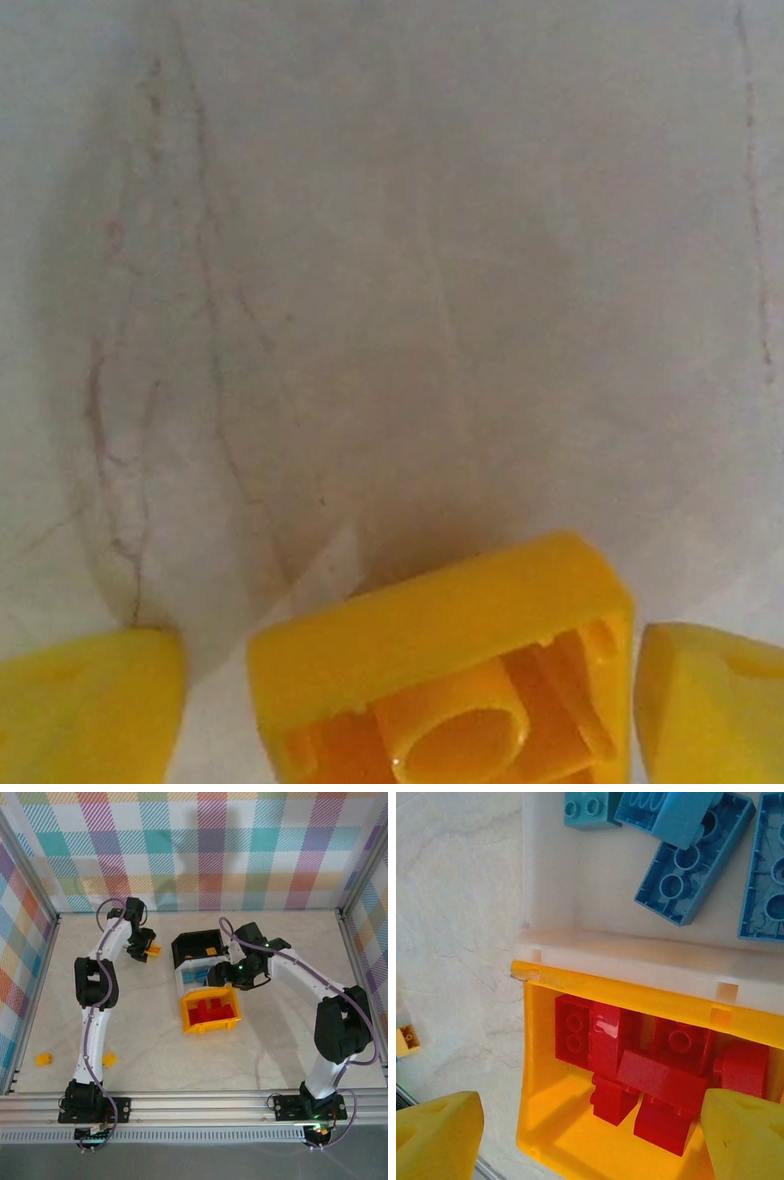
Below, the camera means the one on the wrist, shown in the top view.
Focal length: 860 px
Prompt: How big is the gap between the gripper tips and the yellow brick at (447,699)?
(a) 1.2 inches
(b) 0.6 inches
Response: (b) 0.6 inches

